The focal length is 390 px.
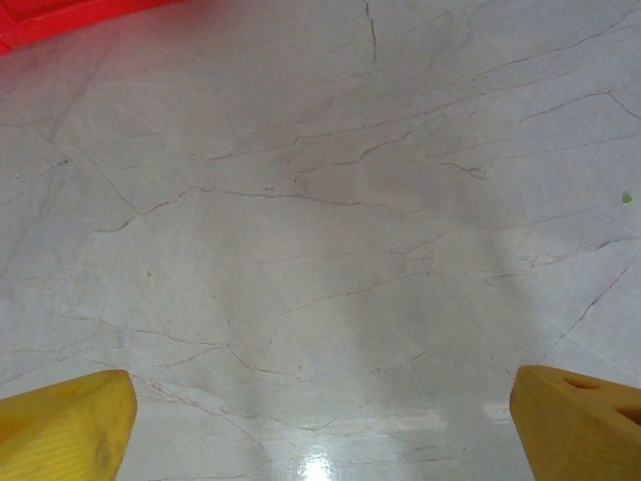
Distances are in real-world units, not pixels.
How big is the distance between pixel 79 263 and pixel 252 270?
0.346 ft

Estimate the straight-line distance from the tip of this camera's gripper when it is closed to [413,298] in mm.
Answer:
107

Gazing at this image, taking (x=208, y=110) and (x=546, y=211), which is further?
(x=208, y=110)

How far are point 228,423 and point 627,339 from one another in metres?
0.194

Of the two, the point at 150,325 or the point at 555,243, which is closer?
the point at 555,243

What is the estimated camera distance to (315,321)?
0.651ft

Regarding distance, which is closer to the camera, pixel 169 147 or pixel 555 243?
pixel 555 243

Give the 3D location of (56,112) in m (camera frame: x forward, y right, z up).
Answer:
(0.229, -0.152, 0.076)

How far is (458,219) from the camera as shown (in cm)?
18.6

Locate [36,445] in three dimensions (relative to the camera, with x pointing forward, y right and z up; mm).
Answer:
(62, -45, -33)

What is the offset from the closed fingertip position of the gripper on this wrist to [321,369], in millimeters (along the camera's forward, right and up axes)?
(105, 1, -29)

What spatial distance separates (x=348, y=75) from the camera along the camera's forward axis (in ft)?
0.643

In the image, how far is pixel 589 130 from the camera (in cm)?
17.5

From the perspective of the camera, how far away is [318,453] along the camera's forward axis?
198 mm

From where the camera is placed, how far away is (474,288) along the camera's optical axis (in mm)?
184

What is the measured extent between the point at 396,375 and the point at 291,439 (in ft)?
0.209

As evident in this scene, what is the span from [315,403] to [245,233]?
9.3 centimetres

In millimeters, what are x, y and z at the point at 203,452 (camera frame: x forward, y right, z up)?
(210, -60, -113)

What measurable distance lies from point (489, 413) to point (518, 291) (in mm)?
59

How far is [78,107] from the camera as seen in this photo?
0.226 metres

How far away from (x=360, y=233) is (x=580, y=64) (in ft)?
0.410

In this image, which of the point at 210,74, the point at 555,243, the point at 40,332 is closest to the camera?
the point at 555,243

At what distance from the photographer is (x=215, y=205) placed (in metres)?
0.209

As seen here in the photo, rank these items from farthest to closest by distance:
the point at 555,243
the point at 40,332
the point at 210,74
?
the point at 40,332
the point at 210,74
the point at 555,243

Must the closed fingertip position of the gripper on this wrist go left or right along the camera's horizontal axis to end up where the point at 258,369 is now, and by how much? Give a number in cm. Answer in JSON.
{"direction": "left", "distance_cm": 3.1}

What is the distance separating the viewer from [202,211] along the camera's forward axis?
0.691ft

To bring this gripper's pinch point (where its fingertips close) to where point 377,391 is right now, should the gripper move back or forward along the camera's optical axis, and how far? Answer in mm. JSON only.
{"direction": "forward", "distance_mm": 100}
